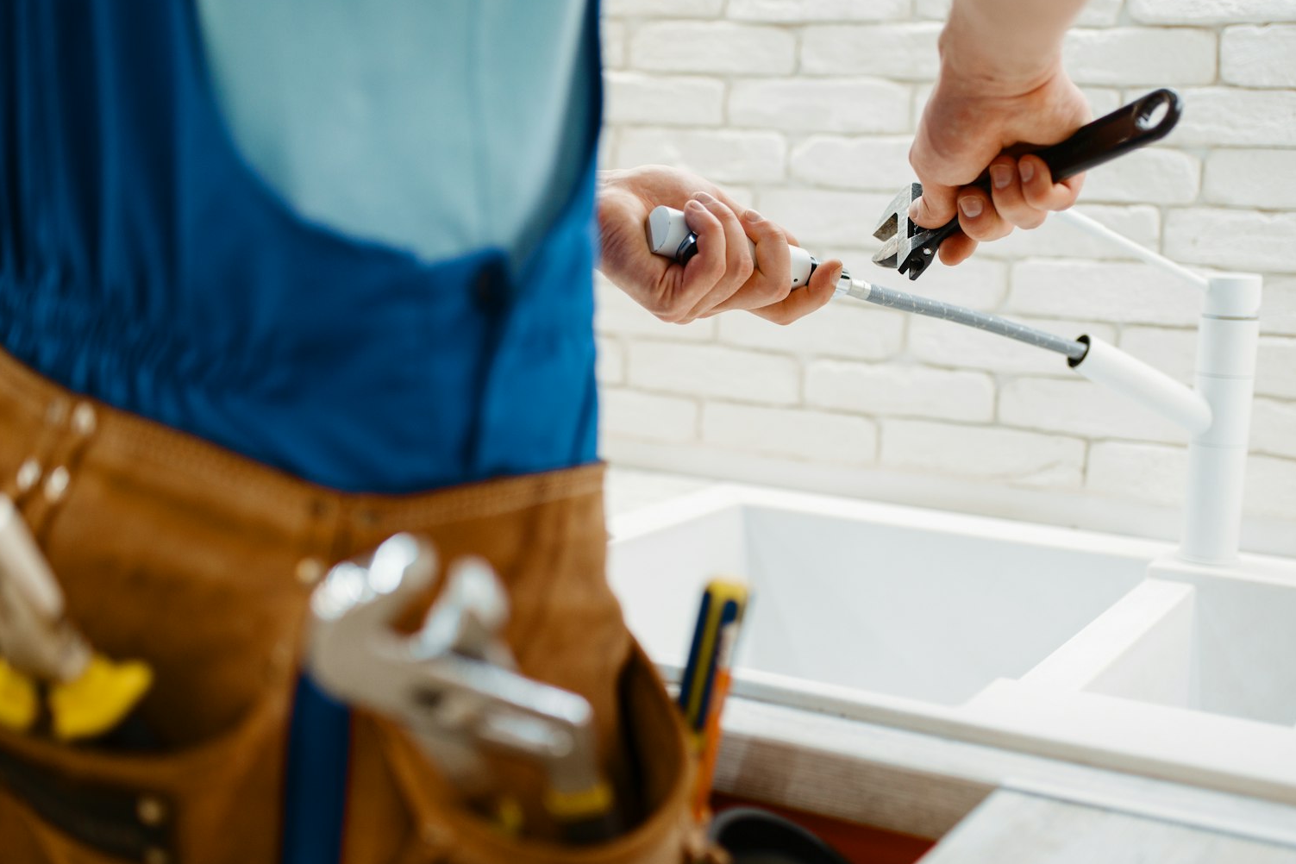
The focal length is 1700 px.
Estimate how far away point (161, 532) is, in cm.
70.2
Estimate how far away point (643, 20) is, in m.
1.581
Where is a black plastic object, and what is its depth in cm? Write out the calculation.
Location: (1061, 166)
Endpoints: (874, 259), (1178, 101)
Size in the image = √((1178 - 874)² + (259 - 101)²) = 343 px
True size ≈ 20.1 cm
Distance = focal length × true size / size in the image = 1700 × 20.1 / 343 = 99.6 cm
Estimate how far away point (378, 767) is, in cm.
70.3
